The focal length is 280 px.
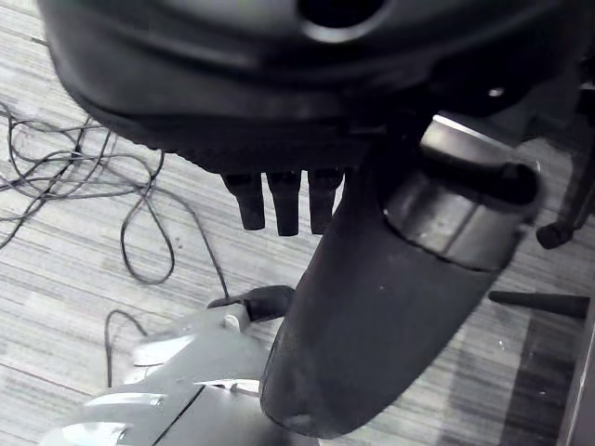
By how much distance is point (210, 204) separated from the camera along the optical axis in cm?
60.1

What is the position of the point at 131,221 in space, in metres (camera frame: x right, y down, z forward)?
(-0.366, -0.031, 0.582)

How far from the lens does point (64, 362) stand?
0.556 metres

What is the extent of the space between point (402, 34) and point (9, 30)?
0.928 m

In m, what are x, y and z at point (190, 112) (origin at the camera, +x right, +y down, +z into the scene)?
(-0.022, -0.023, 0.052)

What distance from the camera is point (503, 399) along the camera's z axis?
646 mm

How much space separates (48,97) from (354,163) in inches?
31.10

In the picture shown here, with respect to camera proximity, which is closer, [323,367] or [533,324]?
[323,367]

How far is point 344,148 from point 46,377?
77.3 cm

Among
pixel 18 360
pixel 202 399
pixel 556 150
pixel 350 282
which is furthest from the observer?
pixel 556 150

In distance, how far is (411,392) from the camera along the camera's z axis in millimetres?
616

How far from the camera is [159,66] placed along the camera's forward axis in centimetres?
4.4

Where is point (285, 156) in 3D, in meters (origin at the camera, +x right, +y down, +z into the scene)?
(-0.007, -0.022, 0.077)

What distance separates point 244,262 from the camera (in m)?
0.603

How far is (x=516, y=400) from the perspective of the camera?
0.651m

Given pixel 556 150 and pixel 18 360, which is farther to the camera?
pixel 556 150

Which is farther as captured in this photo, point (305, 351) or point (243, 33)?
point (305, 351)

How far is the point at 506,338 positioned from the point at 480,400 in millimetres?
149

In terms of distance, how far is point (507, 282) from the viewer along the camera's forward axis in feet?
2.160

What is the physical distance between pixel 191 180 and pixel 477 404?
0.794 m

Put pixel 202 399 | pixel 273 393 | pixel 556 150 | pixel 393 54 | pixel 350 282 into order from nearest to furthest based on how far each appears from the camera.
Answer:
pixel 393 54
pixel 350 282
pixel 273 393
pixel 202 399
pixel 556 150

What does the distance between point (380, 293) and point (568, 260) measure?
87.2cm

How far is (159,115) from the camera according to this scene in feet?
0.171
